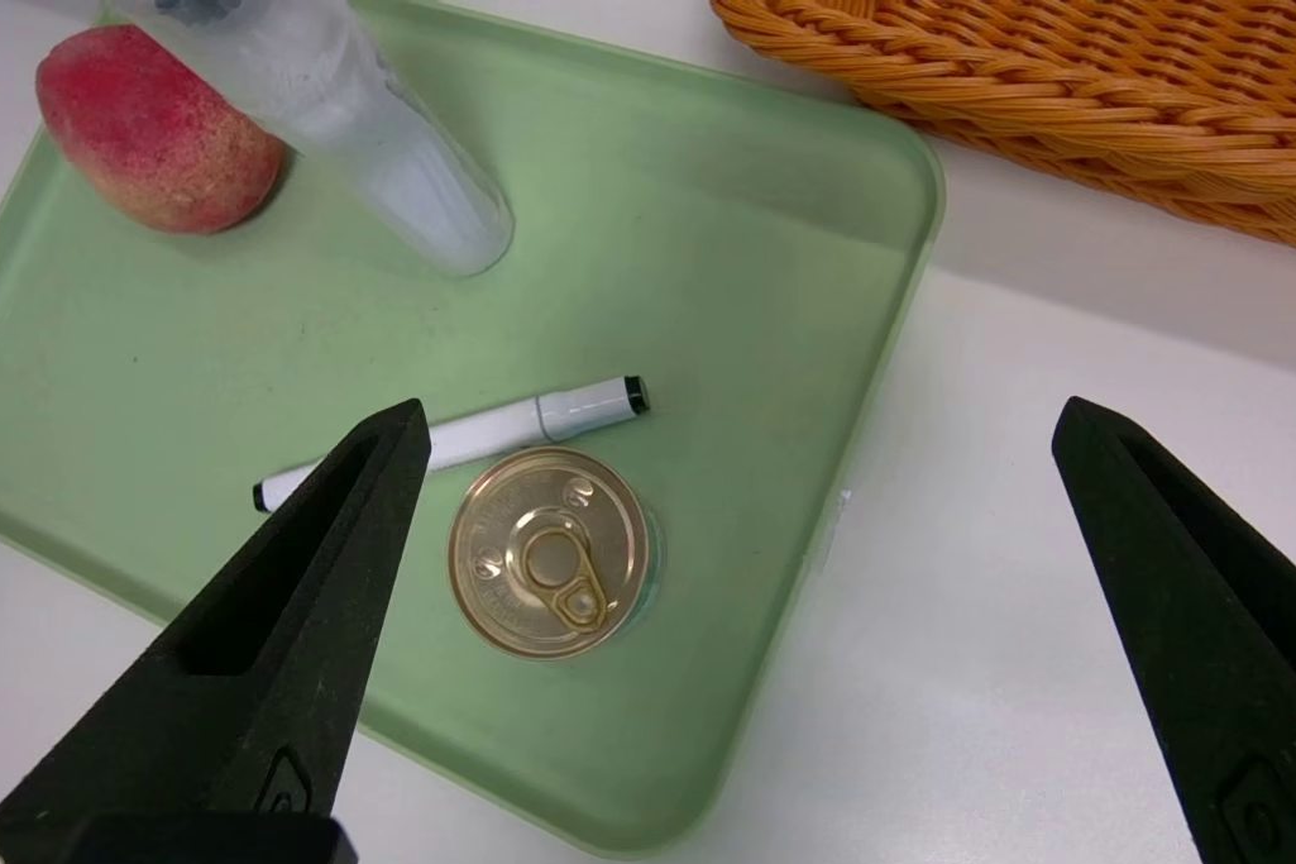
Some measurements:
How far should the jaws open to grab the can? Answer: About 6.6 cm across.
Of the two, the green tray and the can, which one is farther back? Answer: That would be the green tray.
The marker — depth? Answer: Roughly 28.6 cm.
